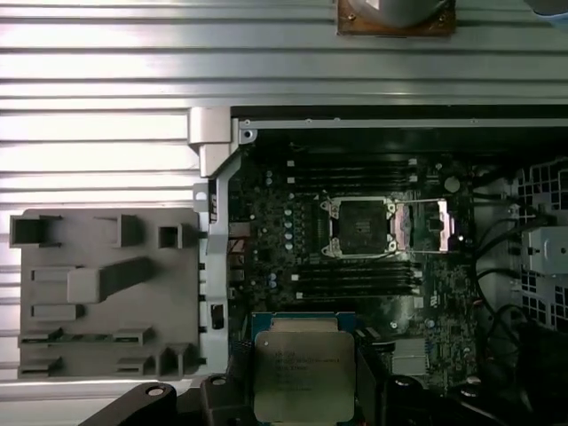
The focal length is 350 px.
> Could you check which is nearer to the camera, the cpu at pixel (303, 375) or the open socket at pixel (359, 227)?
The cpu
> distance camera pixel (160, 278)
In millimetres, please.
Roughly 438 mm
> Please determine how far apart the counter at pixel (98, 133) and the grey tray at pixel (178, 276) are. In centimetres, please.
Roughly 21.0 cm
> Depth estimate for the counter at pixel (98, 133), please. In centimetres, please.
Roughly 44.8 cm
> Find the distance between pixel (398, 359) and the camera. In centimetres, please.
Roughly 42.7 cm
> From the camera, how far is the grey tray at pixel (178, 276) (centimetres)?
Roughly 43.9 cm
